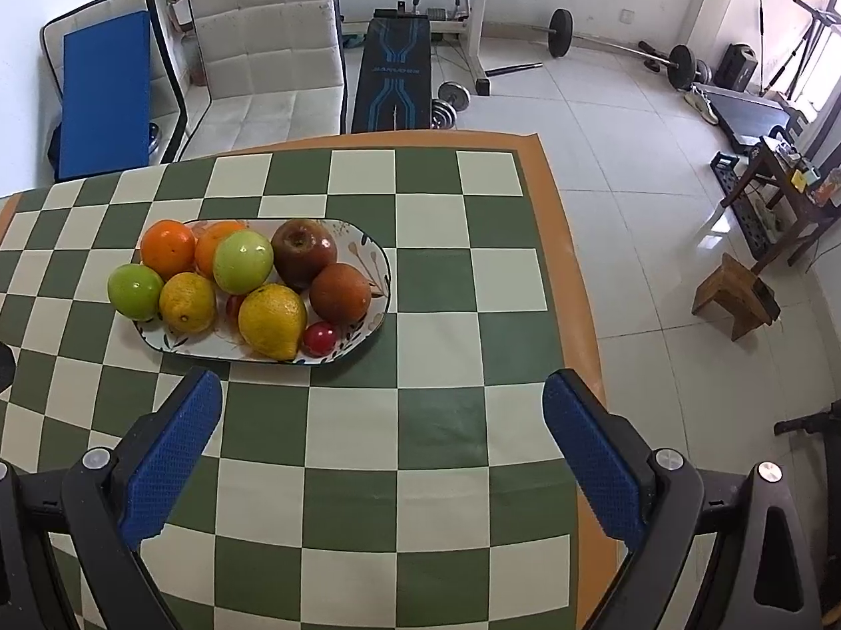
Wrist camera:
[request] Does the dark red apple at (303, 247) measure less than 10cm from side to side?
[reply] Yes.
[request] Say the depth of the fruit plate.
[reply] 37.9cm.
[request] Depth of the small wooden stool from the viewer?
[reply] 100.5cm.
